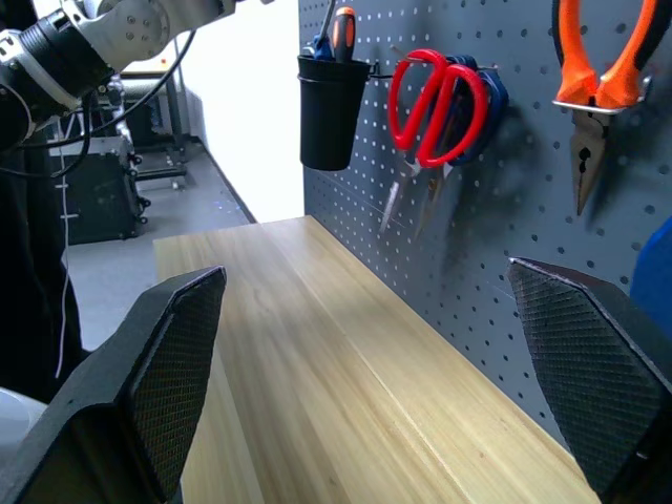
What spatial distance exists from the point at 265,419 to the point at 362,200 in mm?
321

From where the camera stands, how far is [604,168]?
25.9 cm

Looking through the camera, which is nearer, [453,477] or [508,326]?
[453,477]

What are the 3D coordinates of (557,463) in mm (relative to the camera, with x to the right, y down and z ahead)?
(175, 163, 318)

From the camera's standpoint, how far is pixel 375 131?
506 mm

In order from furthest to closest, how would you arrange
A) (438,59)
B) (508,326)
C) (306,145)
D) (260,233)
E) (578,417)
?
(260,233) > (306,145) > (508,326) > (438,59) > (578,417)

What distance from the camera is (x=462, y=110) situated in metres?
0.328

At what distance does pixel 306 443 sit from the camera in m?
0.349

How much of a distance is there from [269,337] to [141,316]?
41.9cm

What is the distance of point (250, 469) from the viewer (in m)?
0.329

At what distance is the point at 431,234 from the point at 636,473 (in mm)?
390

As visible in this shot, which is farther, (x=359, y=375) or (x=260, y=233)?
(x=260, y=233)

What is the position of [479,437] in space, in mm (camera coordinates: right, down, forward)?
(124, 154, 344)

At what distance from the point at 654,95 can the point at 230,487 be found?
0.381 meters

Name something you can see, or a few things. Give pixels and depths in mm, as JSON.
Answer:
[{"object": "orange-handled screwdriver", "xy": [342, 30], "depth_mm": 426}]

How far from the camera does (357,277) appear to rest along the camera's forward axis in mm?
587

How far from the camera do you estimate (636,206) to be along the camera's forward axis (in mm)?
247

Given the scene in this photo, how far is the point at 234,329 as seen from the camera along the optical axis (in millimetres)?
496
